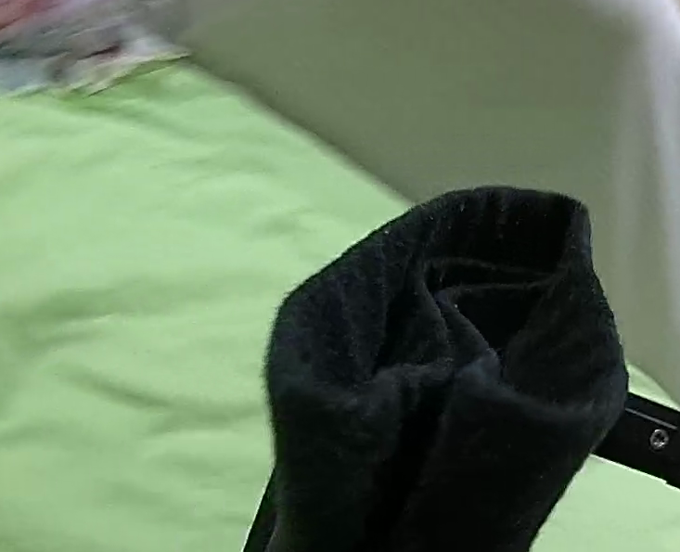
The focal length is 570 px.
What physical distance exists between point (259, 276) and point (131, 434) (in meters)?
0.162

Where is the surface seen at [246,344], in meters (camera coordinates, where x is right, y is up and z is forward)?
(-0.055, -0.039, 0.331)

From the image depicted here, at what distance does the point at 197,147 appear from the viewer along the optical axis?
451mm

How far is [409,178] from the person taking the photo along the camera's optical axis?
55.5 centimetres

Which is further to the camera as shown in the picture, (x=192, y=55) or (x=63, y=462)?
(x=192, y=55)

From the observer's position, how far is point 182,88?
1.615 feet

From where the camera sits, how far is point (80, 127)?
39.5 centimetres

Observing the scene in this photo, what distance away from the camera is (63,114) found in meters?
0.395

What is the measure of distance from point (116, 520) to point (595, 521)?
36.9cm

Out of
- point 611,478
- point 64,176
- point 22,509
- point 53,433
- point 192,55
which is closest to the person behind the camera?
point 22,509

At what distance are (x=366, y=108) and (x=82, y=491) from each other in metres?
0.425

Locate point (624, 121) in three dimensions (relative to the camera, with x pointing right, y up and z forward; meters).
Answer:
(0.268, 0.160, 0.499)

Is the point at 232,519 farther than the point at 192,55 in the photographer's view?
No

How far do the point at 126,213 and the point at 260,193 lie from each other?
12.1 centimetres

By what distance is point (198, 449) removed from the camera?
0.262 meters

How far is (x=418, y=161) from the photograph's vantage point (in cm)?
54.6

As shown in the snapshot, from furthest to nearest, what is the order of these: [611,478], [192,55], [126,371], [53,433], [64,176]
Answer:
1. [192,55]
2. [611,478]
3. [64,176]
4. [126,371]
5. [53,433]

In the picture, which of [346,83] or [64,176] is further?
[346,83]

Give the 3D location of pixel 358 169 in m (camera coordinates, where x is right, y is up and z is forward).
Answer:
(0.017, 0.104, 0.554)

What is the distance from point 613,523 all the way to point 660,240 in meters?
0.310

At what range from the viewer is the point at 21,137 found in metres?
0.351

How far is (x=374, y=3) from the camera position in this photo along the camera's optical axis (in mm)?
490

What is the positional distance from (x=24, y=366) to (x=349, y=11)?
41.3 cm
